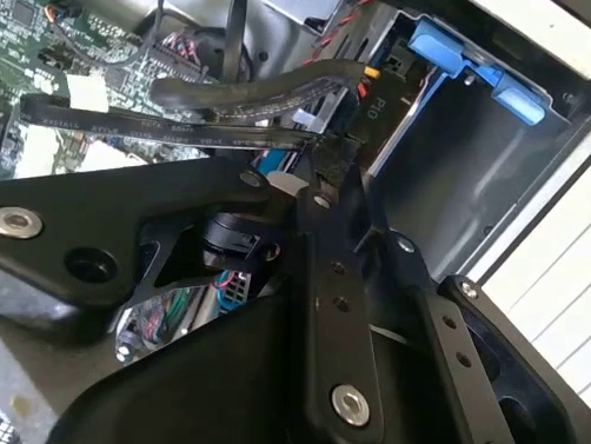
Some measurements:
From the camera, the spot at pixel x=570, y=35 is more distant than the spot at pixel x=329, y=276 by 31 mm.
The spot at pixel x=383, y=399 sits 76 mm from the camera.
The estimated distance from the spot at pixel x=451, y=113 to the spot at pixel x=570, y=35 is 118 mm.
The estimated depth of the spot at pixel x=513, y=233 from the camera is 153 mm.
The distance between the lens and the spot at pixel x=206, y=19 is 272 mm.
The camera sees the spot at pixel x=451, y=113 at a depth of 237 mm.
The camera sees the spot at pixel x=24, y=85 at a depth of 288 mm.
